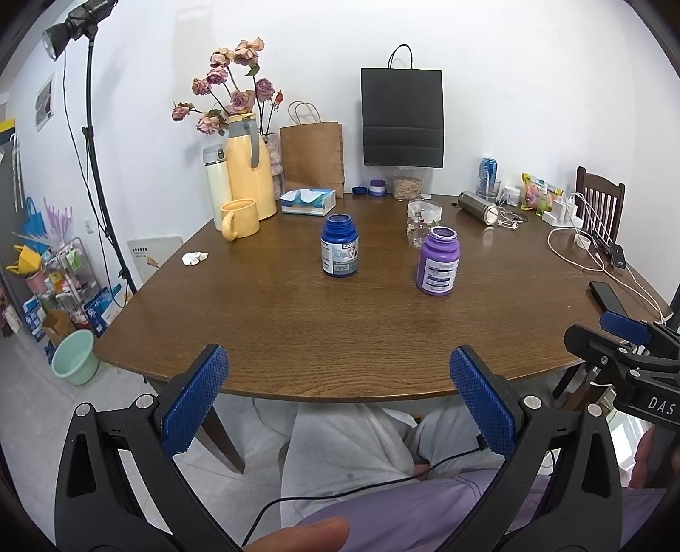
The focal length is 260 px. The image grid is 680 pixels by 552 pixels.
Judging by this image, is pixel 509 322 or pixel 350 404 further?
pixel 350 404

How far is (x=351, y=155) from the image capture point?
846 millimetres

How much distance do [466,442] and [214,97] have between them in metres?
1.173

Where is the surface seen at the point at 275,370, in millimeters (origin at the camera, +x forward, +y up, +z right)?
(287, -115, -74)

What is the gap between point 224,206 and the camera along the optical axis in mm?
609

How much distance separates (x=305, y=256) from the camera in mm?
518

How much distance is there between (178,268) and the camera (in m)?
0.495

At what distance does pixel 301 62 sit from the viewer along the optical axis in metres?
0.667

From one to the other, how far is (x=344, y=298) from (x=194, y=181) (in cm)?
89.1

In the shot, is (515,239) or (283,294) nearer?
(283,294)

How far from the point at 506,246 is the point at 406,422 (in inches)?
18.17

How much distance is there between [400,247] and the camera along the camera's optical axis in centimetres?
53.7

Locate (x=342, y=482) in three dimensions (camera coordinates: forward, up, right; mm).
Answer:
(263, -278, 5)

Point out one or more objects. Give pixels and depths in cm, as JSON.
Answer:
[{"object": "cup", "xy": [239, 219], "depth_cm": 58.4}, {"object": "yellow thermos", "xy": [249, 170], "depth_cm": 61.9}]

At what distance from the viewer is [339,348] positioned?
315mm

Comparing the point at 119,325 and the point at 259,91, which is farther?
the point at 259,91

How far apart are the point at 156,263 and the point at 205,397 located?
138.3cm

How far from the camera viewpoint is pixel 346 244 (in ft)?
1.358
